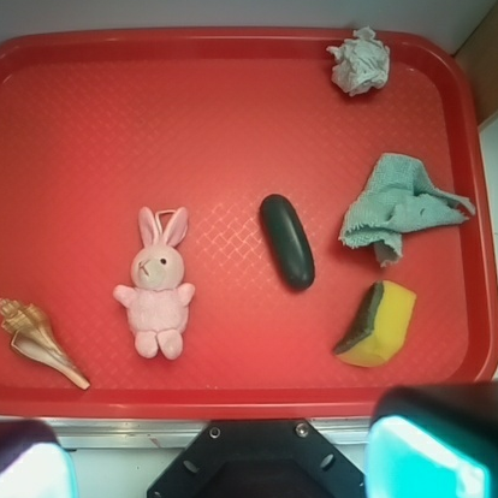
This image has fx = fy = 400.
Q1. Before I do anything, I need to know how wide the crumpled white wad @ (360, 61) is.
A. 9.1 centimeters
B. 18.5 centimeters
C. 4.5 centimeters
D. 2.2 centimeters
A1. C.

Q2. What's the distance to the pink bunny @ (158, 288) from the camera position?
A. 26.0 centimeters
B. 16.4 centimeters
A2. A.

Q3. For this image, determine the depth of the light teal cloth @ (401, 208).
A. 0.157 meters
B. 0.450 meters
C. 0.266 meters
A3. C.

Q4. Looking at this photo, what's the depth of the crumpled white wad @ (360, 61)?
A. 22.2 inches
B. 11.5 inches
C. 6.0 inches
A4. B.

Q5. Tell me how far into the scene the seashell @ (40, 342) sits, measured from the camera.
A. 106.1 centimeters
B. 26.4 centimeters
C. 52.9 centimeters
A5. B.

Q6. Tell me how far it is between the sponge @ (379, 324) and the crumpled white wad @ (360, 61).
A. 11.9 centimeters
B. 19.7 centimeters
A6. B.

